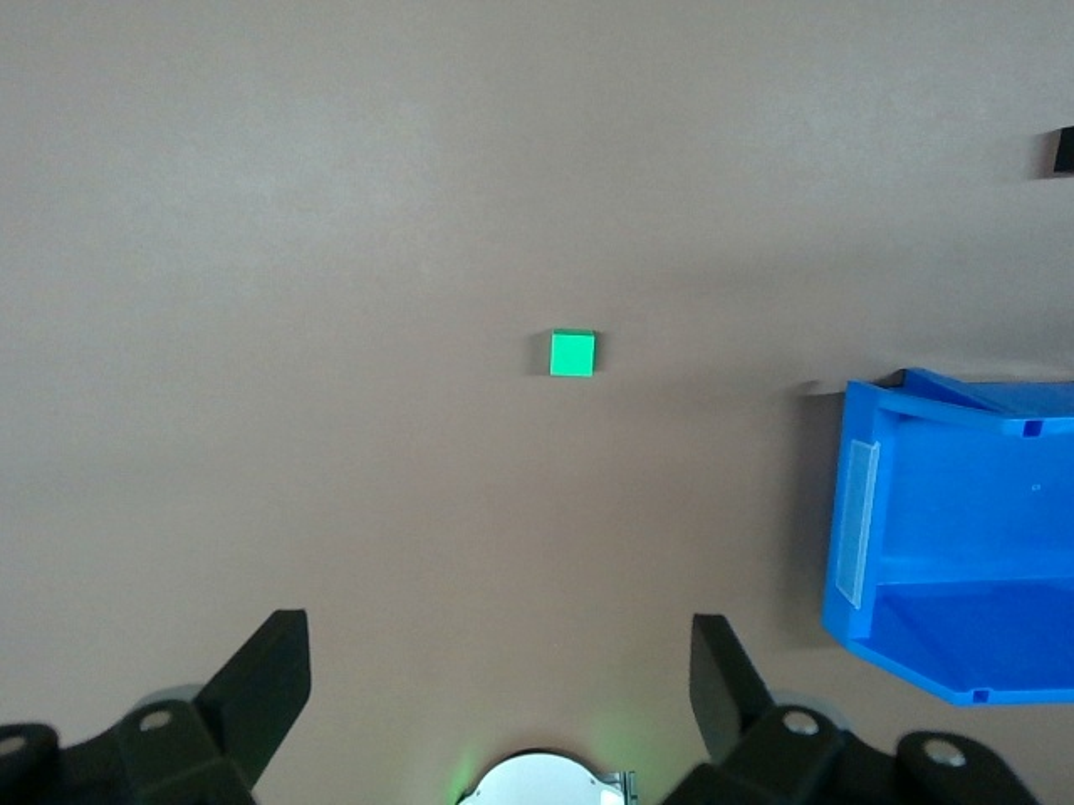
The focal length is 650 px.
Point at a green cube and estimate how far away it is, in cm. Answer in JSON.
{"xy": [573, 351], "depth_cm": 56.1}
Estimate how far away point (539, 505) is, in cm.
61.9
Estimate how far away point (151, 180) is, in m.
0.535
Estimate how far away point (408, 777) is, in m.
0.708
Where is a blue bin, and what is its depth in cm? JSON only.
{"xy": [948, 591], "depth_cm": 64.4}
